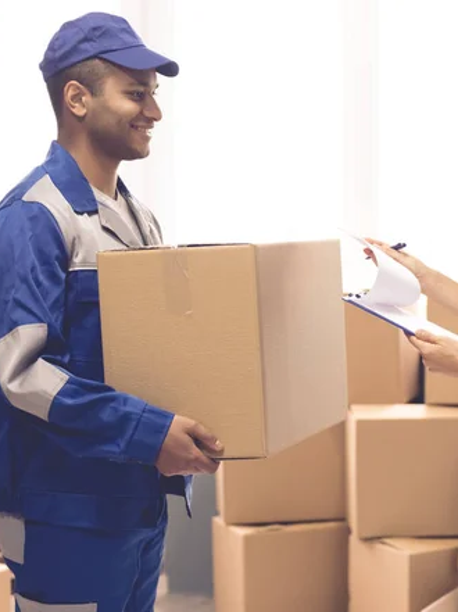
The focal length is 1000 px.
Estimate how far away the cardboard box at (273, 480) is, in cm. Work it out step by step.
Edge pixels: (215, 475), (345, 474)
Real size ≈ 36.0 cm
Size in the image = sqrt((345 - 215)^2 + (475 - 474)^2) = 130 px
Depth = focal length * real size / size in the image = 1000 * 36.0 / 130 = 276.9 cm
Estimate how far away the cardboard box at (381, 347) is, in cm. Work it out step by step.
Edge pixels: (350, 304), (350, 404)
Real size ≈ 27.0 cm
Size in the image = 404 - 304 = 100 px
Depth = focal length * real size / size in the image = 1000 * 27.0 / 100 = 270.0 cm
